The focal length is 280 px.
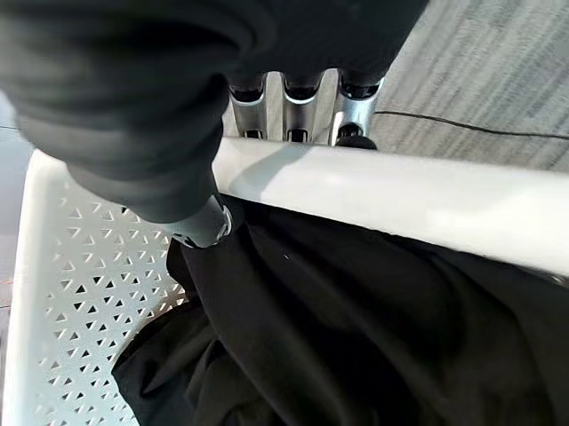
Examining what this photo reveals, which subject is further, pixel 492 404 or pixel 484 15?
pixel 484 15

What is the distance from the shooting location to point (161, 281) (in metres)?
0.177

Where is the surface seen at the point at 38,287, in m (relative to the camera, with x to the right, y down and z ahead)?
(-0.101, 0.027, 0.122)

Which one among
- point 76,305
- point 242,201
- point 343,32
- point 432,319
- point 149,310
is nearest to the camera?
point 343,32

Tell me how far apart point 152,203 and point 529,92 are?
27.58 inches

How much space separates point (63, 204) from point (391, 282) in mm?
136

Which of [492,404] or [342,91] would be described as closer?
[492,404]

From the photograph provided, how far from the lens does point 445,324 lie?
3.58 inches

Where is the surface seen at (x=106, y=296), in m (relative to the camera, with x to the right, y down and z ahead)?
(-0.089, 0.038, 0.152)

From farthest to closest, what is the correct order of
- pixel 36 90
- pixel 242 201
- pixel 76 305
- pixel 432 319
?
pixel 76 305 > pixel 242 201 > pixel 432 319 > pixel 36 90

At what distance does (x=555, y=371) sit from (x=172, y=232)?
0.115 m

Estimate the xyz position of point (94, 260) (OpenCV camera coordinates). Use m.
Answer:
(-0.089, 0.017, 0.141)

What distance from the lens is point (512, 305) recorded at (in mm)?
84

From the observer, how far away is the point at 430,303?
0.094m

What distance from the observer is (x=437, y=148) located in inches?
24.66

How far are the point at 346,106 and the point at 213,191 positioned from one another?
0.241 ft

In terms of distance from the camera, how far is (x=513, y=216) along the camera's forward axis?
68 millimetres

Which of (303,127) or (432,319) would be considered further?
(303,127)

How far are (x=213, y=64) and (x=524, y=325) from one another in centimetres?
10.7

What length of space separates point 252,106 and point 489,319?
0.123 meters

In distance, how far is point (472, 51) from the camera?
0.562m

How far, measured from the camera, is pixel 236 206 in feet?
0.354

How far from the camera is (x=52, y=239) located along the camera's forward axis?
0.121 m
